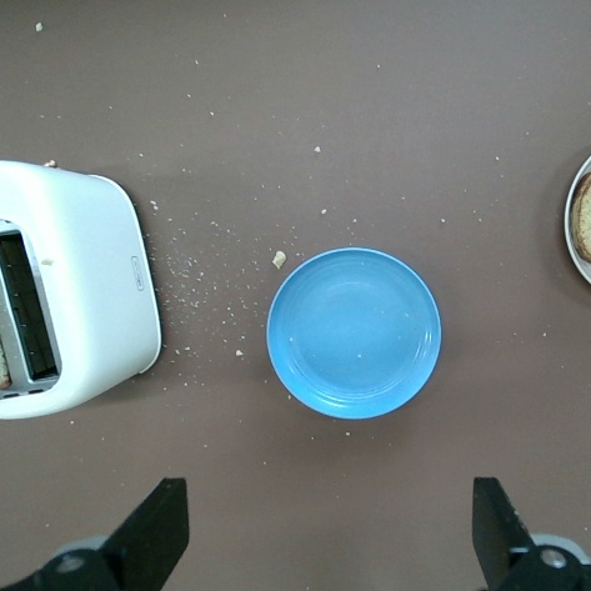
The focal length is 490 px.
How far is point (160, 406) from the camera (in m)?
0.584
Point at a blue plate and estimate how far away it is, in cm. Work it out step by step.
Location: (354, 330)
Edges: (268, 332), (440, 332)
Size in pixels = 440 − 268 = 172 px
True size ≈ 19.7 cm
Depth = focal length × true size / size in pixels = 490 × 19.7 / 172 = 56.1 cm
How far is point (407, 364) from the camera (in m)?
0.567
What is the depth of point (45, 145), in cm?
54.2
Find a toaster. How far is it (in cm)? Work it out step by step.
Location: (51, 234)
Edges: (53, 167), (65, 409)
Size in pixels = √((65 − 53)² + (409 − 167)²) = 242 px
True size ≈ 21.5 cm
Depth = focal length × true size / size in pixels = 490 × 21.5 / 242 = 43.5 cm
